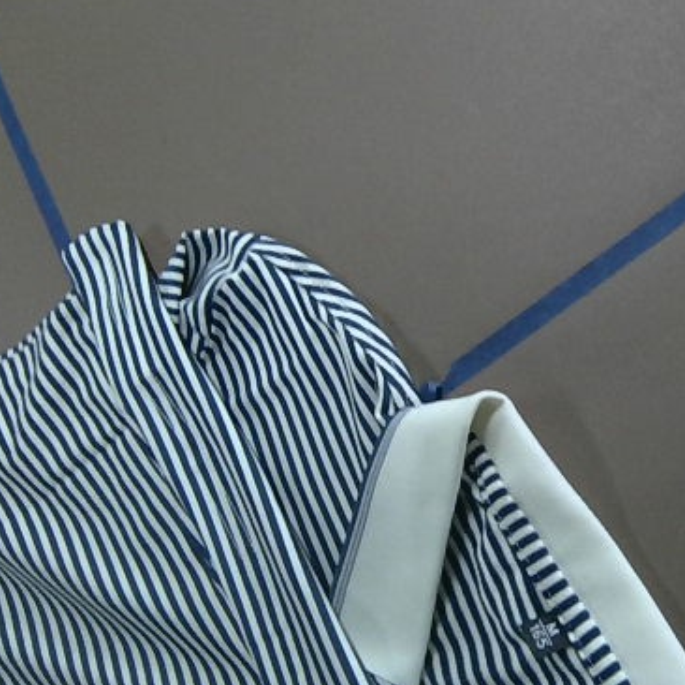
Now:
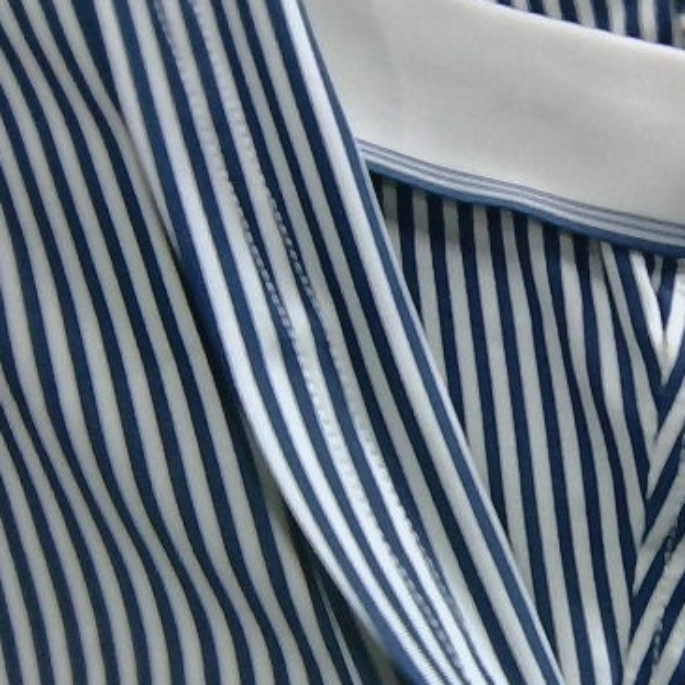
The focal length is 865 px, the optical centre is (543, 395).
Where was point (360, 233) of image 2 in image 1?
out of view
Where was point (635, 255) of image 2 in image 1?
out of view
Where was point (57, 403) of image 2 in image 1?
out of view
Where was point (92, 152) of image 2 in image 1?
out of view
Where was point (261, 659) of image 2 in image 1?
out of view
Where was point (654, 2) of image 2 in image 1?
out of view
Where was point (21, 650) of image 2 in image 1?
out of view
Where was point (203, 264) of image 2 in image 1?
out of view
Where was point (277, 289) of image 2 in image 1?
out of view
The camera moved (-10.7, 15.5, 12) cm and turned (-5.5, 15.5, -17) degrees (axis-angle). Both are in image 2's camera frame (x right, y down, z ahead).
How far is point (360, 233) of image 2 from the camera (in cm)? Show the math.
Match in image 1: out of view, so can't triangulate
Depth by eye ≈ 16.5 cm
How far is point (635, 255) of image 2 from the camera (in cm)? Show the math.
Match in image 1: out of view, so can't triangulate
Depth by eye ≈ 16.7 cm
